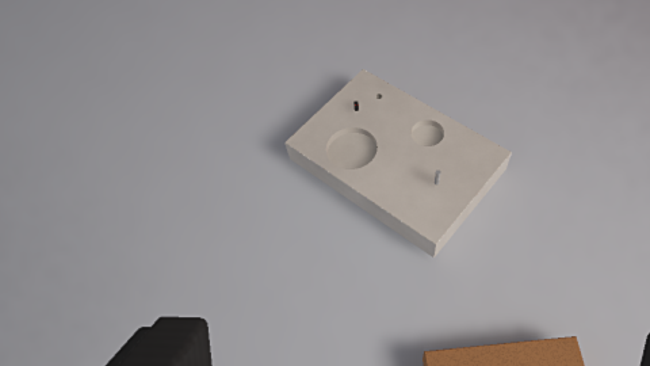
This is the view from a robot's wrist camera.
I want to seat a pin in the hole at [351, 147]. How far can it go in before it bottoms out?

0.8 cm

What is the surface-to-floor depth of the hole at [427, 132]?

0.7 cm

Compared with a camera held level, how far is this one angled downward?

56°

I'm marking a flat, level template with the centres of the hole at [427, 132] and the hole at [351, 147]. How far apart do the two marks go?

7.1 cm

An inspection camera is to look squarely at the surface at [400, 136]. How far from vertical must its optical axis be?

0°

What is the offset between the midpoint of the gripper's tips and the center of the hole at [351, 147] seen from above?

25.0 cm

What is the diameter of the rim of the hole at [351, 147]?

4.7 cm

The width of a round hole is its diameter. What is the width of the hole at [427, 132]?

3.0 cm

